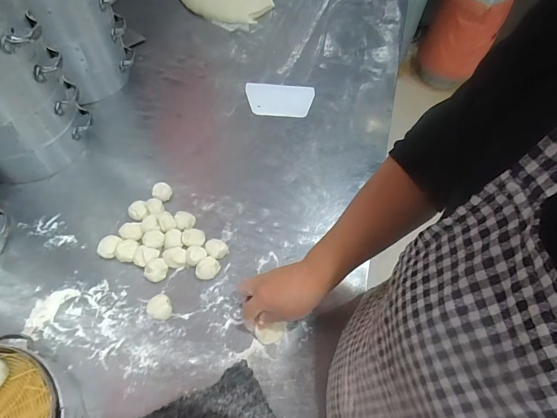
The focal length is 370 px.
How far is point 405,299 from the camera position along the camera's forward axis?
0.260 m

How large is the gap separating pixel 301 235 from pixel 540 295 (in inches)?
17.67

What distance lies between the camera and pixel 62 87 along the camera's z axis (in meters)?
0.625

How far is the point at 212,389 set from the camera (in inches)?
19.05

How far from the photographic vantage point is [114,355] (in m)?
0.503

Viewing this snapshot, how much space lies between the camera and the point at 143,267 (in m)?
0.569

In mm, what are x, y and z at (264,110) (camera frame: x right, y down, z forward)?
(-30, -205, 775)

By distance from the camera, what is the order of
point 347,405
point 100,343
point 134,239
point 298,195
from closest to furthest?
point 347,405
point 100,343
point 134,239
point 298,195

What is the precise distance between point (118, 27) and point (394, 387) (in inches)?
31.05

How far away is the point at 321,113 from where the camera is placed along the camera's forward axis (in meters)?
0.792

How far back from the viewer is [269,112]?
774 millimetres

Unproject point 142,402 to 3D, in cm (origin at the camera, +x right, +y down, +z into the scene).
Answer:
(-17.6, 25.0, 47.9)

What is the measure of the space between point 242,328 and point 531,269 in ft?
1.358

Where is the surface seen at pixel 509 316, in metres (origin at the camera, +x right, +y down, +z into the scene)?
(0.123, 0.057, 0.197)

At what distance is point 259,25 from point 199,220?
58.9 cm

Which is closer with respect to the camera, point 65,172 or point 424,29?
point 65,172

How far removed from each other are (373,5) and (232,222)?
815 millimetres

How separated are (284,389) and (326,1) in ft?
3.189

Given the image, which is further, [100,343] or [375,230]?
[100,343]

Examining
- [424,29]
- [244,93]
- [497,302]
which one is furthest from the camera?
[424,29]

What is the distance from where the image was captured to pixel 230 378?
49.2 centimetres

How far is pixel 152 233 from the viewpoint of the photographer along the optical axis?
1.937 feet

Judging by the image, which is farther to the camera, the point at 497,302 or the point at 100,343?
the point at 100,343
